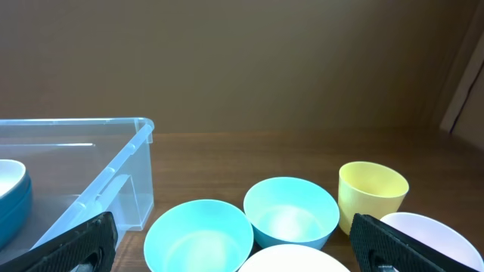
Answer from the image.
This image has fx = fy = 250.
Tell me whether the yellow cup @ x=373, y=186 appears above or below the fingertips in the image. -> Above
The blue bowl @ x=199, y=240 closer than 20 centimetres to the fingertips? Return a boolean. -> False
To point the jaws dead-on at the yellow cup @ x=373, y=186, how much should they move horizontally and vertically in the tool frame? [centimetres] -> 18.5 centimetres right, 13.4 centimetres down
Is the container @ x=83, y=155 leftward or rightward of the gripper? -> Left
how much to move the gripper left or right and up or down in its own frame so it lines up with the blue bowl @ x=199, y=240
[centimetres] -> 5.4 centimetres left, 18.5 centimetres down
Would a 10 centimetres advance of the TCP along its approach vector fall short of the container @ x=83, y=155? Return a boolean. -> True
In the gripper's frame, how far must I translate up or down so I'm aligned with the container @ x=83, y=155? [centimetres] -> 10.4 centimetres down
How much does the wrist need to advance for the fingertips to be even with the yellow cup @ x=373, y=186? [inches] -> 8.2 inches
